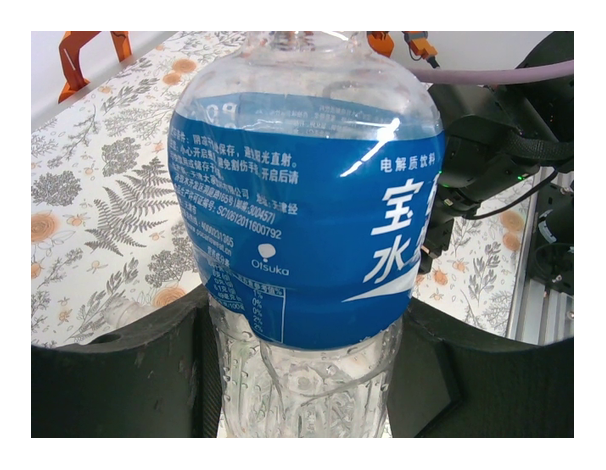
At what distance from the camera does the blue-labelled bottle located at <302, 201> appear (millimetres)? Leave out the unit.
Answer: 58
